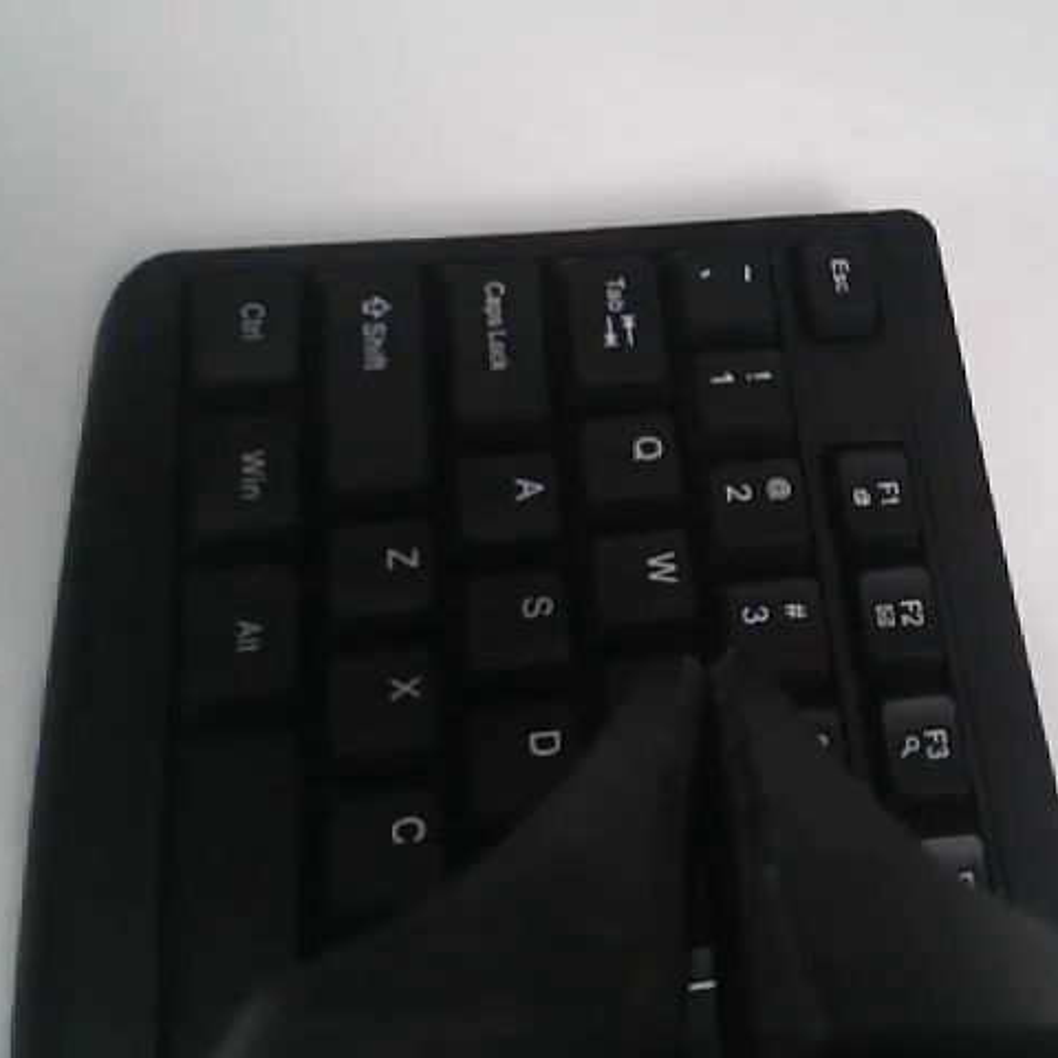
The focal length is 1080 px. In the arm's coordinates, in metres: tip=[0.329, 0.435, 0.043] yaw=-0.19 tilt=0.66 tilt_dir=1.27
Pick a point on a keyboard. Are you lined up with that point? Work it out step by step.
Keyboard: pixel (406, 490)
Where the gripper would land, going straight down: (664, 799)
Gap right in the picture ~ -0.041 m
Gap up in the picture ~ 0.044 m
Picture right, in the arm's axes = (cos(yaw), sin(yaw)) = (cos(-0.19), sin(-0.19)) = (0.982, -0.189)
Picture up, in the arm's axes = (-sin(yaw), cos(yaw)) = (0.189, 0.982)
Move = gap right * picture right + gap up * picture up = -0.041 * (0.982, -0.189) + 0.044 * (0.189, 0.982) = (-0.032, 0.051) m
Goal = tip + move = (0.329, 0.435) + (-0.032, 0.051) = (0.297, 0.486) m
Distance to move = sqrt((-0.032)**2 + 0.051**2) = 0.060 m
Lined up (within 0.02 m)? 0.060 >= 0.02, so no
